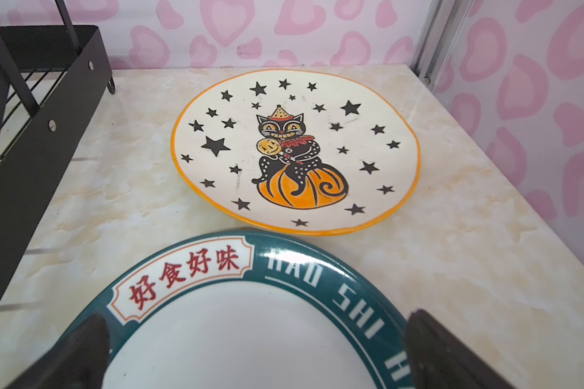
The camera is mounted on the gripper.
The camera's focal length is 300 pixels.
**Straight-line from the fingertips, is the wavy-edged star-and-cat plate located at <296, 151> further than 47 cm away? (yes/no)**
No

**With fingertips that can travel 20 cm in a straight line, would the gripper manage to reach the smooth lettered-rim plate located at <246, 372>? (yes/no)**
Yes

